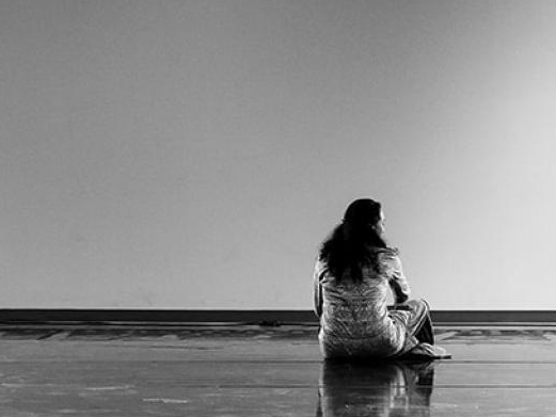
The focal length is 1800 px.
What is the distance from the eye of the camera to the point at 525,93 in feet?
29.8

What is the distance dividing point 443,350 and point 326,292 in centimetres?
67

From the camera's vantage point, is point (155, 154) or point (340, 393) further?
point (155, 154)

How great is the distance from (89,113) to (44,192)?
1.55ft

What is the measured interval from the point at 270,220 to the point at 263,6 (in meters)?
1.09

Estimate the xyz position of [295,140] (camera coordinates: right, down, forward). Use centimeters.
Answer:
(9, -35, 917)

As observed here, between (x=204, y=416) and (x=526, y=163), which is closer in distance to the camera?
(x=204, y=416)

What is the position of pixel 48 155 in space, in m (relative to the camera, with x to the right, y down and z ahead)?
(-1.18, -0.27, 9.26)

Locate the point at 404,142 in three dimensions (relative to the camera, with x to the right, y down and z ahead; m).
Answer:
(0.65, -0.34, 9.15)

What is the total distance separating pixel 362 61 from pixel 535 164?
1.02m

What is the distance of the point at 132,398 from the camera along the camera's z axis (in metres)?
5.10

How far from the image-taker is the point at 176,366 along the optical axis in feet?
20.5

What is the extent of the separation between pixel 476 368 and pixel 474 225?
302cm

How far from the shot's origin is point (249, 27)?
29.9 feet

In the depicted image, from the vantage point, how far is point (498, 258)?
30.1 feet

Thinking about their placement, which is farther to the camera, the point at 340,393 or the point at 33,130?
the point at 33,130

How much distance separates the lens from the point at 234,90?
9148 millimetres

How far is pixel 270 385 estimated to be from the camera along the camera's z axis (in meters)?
5.50

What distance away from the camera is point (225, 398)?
5078 millimetres

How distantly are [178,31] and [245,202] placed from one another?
934 millimetres

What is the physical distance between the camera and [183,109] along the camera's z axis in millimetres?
9190
